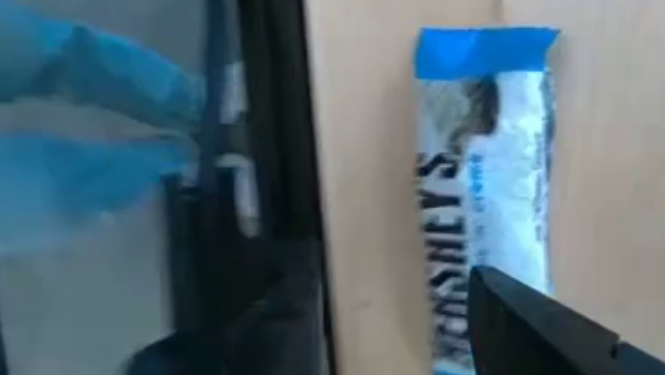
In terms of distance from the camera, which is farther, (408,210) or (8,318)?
(8,318)

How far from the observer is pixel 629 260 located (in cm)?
12.9

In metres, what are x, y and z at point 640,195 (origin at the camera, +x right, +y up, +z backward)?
(0.066, -0.002, -0.126)

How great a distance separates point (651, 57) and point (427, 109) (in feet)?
0.158

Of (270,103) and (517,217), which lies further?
(270,103)

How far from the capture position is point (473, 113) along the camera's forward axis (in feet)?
0.428

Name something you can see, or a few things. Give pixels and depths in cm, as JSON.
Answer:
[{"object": "blue-and-white candy", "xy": [487, 208], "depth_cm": 13.2}]

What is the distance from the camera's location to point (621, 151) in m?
0.127

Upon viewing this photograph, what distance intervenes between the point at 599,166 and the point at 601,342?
0.065 metres

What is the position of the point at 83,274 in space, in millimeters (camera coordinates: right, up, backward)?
(-599, -211, -1448)

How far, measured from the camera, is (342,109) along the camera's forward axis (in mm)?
156

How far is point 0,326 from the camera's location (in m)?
1.622

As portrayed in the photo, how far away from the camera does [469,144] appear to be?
0.131 m

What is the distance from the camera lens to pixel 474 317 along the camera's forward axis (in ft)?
0.329

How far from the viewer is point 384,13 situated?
0.484ft

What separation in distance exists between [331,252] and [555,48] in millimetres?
77

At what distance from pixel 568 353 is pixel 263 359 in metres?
0.036

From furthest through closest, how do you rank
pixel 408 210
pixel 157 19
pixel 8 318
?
pixel 8 318
pixel 157 19
pixel 408 210
